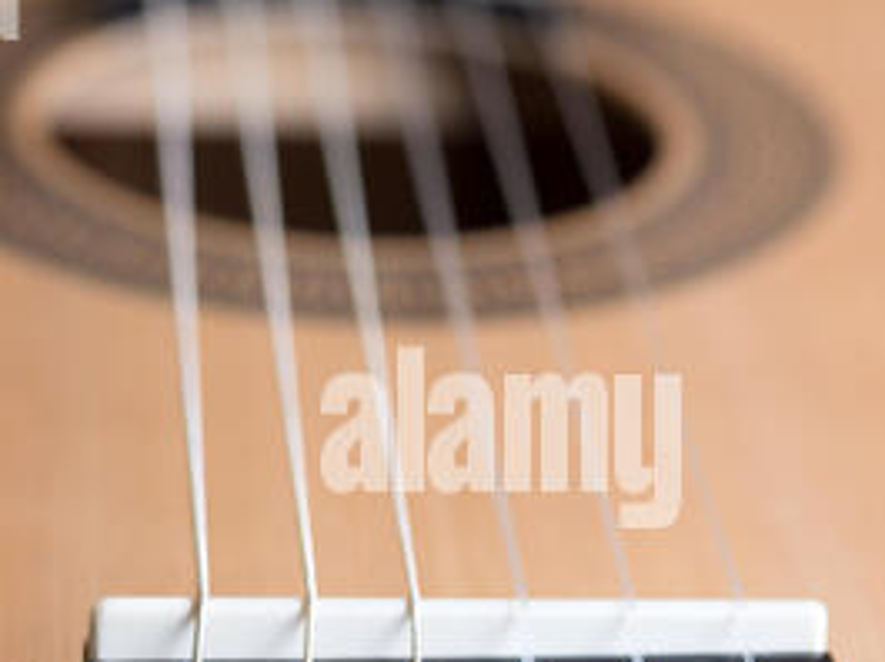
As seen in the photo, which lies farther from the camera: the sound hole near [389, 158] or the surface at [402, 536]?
The sound hole near [389, 158].
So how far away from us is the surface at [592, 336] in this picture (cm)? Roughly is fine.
38 cm.
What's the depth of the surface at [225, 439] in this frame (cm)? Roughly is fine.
35 cm.
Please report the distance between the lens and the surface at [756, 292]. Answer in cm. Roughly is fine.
39 cm.
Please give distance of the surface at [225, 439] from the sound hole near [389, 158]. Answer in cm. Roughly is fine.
10 cm.
